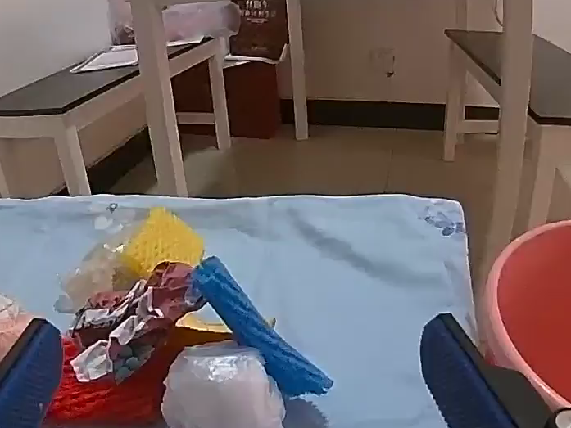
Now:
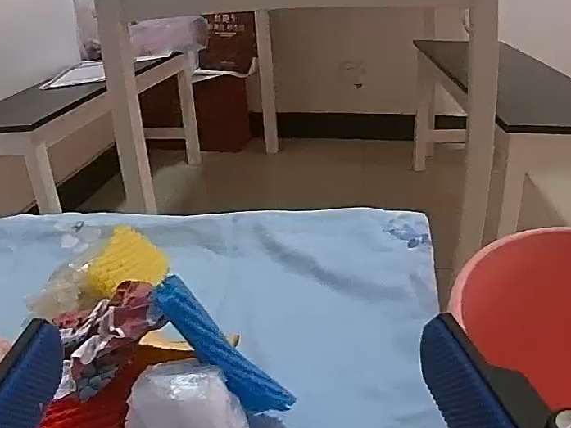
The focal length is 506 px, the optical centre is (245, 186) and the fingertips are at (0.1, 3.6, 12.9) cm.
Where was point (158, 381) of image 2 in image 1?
[196, 362]
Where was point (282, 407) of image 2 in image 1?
[319, 390]
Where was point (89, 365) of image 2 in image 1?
[126, 345]
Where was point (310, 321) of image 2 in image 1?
[347, 305]
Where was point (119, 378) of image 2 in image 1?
[155, 359]
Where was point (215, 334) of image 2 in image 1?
[255, 316]
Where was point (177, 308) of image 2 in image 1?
[218, 289]
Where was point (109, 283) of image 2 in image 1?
[145, 264]
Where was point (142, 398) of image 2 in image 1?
[179, 379]
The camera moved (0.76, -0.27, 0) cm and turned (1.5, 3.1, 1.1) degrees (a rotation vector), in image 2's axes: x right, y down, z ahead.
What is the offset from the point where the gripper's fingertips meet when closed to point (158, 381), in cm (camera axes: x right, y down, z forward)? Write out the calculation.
In image 1: (196, 362)
Lens distortion: too large to triangulate
Depth by eye ≈ 22.4 cm
Right of the camera ≈ -4.1 cm
Down from the camera ≈ 9.3 cm
From the fingertips = (right, down, depth) - fingertips = (-4.1, 9.3, 22.4) - (0.1, 3.6, 12.9) = (-4.2, 5.7, 9.5) cm
Between the fingers? no
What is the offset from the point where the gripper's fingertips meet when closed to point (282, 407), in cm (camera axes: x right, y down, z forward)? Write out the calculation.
In image 1: (319, 390)
Lens distortion: too large to triangulate
Depth by eye ≈ 24.3 cm
Right of the camera ≈ 1.9 cm
Down from the camera ≈ 11.4 cm
From the fingertips = (right, down, depth) - fingertips = (1.9, 11.4, 24.3) - (0.1, 3.6, 12.9) = (1.8, 7.8, 11.4) cm
Between the fingers? no
